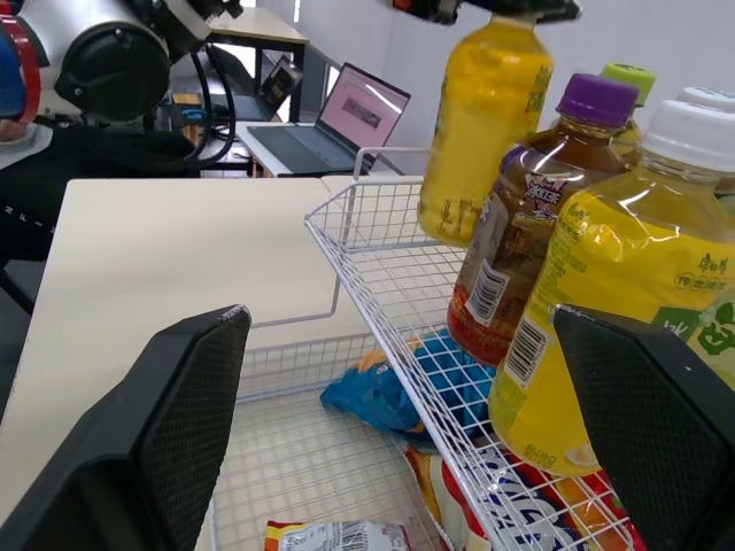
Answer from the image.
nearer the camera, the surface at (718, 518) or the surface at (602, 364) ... The surface at (718, 518)
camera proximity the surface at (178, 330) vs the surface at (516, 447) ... The surface at (178, 330)
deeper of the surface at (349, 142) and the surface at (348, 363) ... The surface at (349, 142)
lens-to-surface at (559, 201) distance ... 20.3 cm
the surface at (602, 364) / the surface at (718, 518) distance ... 3.0 cm
